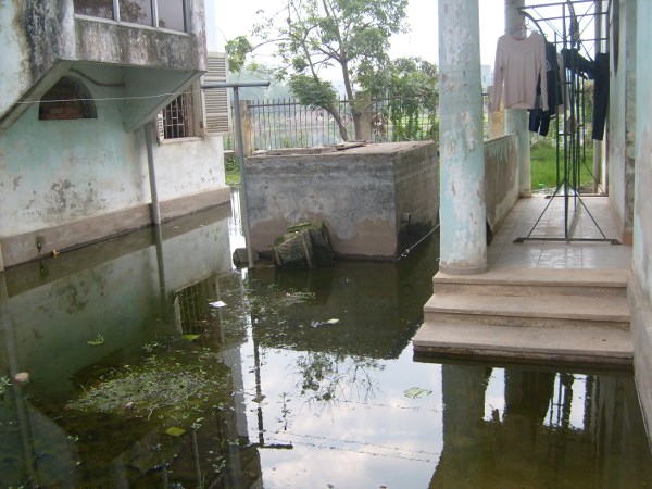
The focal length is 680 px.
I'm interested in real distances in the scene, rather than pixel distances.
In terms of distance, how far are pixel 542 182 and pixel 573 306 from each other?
976cm

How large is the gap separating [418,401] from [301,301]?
3.13 meters

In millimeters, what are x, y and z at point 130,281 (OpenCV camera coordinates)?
(-2732, 525, 9492)

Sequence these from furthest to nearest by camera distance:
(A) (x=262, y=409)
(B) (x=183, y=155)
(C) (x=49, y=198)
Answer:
(B) (x=183, y=155) → (C) (x=49, y=198) → (A) (x=262, y=409)

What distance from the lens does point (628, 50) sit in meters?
7.58

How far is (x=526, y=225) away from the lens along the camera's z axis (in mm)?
9180

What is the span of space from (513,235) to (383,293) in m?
1.82

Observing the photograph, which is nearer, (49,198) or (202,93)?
(49,198)

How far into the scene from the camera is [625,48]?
7.75 metres

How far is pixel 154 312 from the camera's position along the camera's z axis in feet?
26.5

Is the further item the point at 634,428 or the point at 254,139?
the point at 254,139

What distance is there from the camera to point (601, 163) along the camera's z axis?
1356 cm

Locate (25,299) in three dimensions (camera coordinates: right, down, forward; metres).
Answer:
(-3.83, 0.70, 8.63)

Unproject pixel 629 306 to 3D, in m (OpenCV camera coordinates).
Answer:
(2.60, 0.53, 5.80)

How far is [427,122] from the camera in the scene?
18547mm

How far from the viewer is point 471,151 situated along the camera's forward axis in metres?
6.49

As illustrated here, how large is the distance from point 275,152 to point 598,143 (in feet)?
22.8

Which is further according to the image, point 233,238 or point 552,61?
point 233,238

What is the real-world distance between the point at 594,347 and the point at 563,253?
1923 millimetres

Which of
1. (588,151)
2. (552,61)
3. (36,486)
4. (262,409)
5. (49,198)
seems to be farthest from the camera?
(588,151)

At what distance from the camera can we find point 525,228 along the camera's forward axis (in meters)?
8.94

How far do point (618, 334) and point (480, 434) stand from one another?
1.86 metres

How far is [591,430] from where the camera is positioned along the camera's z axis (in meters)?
4.58
